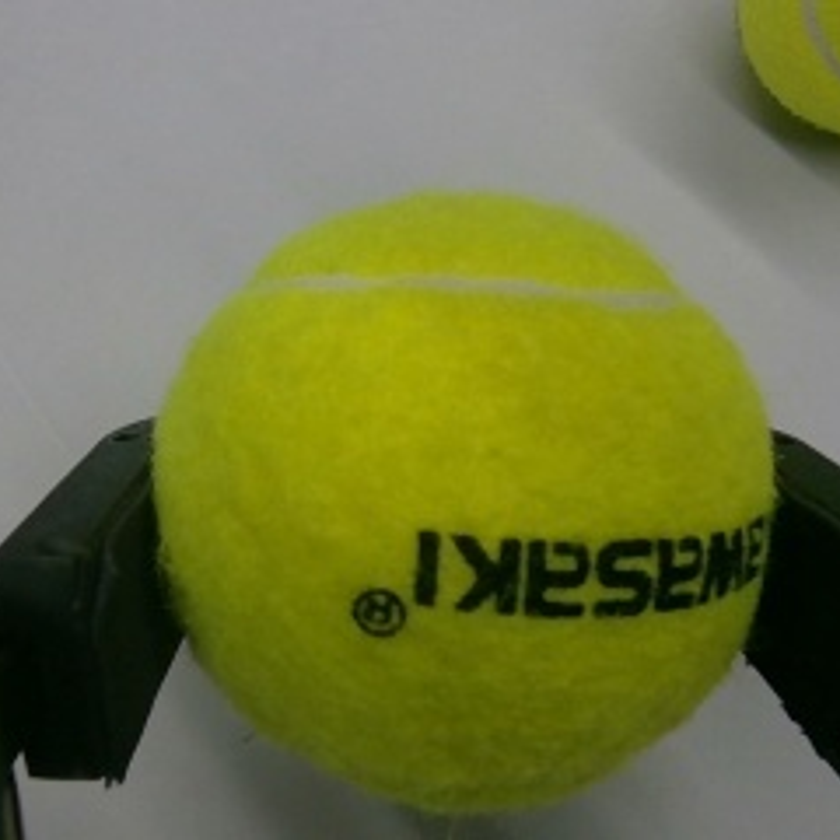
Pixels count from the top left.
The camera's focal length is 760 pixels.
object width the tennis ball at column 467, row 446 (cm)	5.5
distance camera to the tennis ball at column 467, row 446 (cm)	6.0
